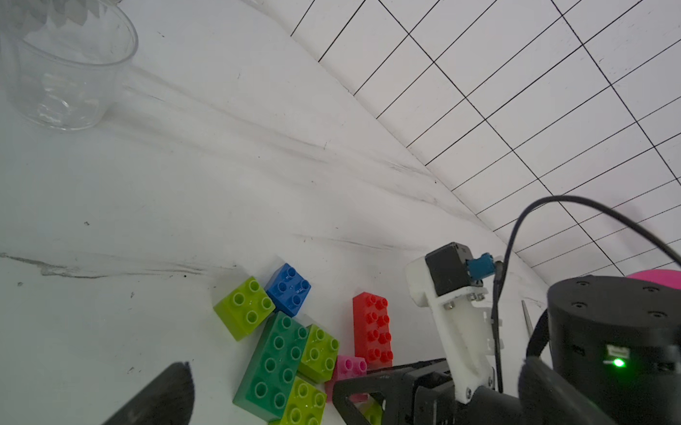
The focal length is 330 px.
In the real scene, the surface at (81, 302) and the surface at (253, 183) are separated by 164 mm, point to point.
Comparing how far the surface at (574, 167) and the surface at (81, 302) are from the camera, the farther is the surface at (574, 167).
The z-distance from the camera to the surface at (598, 110) is 477 mm.
The surface at (223, 153) is at a depth of 325 mm.
Seen from the camera, the surface at (253, 183) lies at a depth of 333 mm.
The camera is separated from the surface at (413, 107) by 538 mm.
